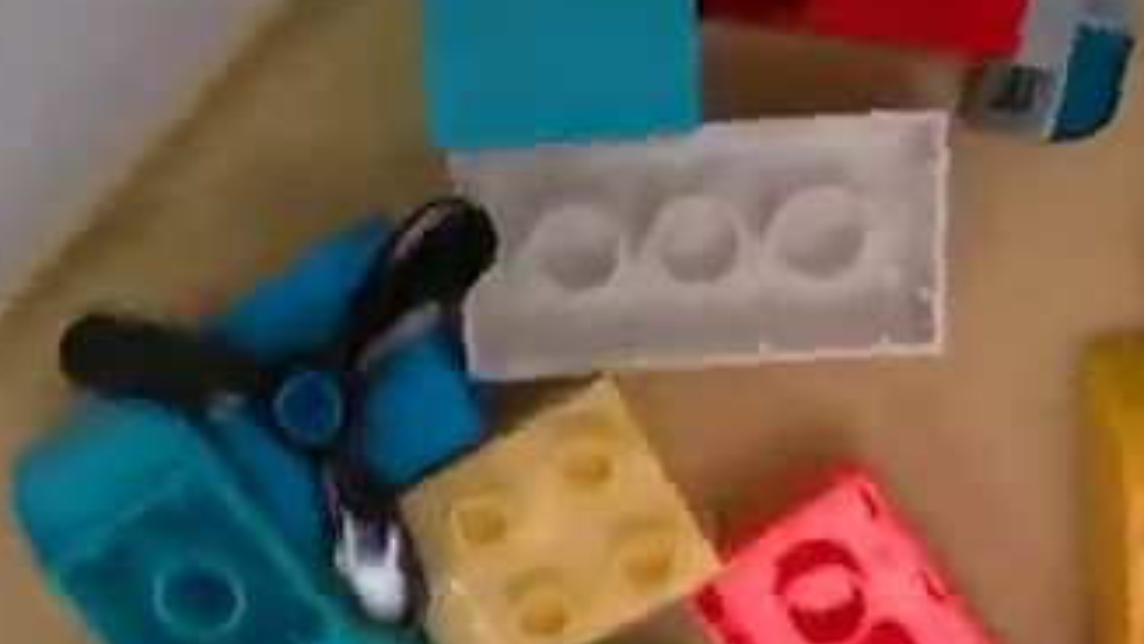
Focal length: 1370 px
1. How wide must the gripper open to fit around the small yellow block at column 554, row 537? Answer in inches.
1.5
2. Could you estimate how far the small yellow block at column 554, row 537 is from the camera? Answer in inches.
7.5
